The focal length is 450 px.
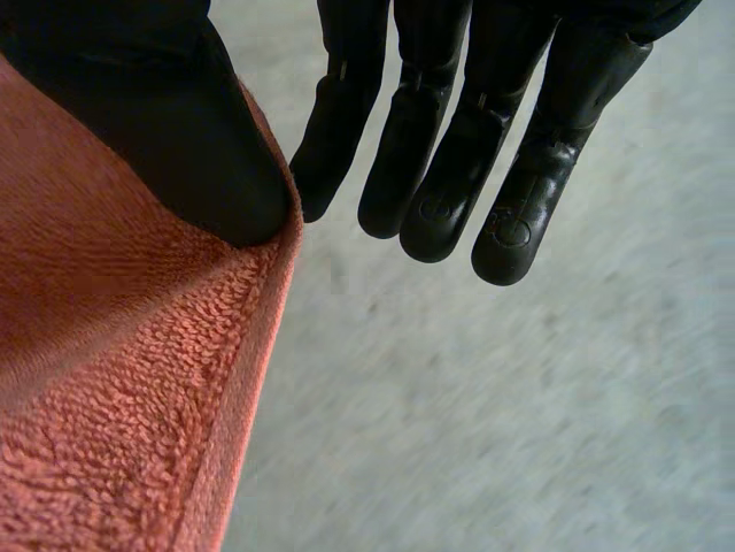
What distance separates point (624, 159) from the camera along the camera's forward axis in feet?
2.315

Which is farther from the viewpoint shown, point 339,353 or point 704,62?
point 704,62

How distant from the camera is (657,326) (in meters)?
0.697

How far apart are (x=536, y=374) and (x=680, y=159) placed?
444mm

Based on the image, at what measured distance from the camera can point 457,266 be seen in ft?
2.010

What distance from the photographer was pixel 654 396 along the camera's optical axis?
2.248 ft

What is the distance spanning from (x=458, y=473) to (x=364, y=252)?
313 mm

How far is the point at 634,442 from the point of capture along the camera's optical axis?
0.668 m

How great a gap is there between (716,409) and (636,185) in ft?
1.248

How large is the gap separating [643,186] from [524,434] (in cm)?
43.2

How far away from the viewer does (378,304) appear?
1.896ft

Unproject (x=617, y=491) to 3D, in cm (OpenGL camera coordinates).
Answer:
(37.0, -32.0, -65.3)

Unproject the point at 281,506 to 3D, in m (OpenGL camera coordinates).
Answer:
(-0.096, -0.274, -0.526)

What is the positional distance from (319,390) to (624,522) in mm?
497

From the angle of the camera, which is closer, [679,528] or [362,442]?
[362,442]

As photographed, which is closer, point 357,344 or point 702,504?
point 357,344

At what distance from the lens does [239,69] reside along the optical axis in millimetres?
554

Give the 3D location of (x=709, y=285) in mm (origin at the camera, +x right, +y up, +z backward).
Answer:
(565, -22, -732)

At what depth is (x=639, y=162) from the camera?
71.3 centimetres

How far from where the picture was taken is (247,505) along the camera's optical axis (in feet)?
1.692

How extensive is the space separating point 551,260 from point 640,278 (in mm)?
164
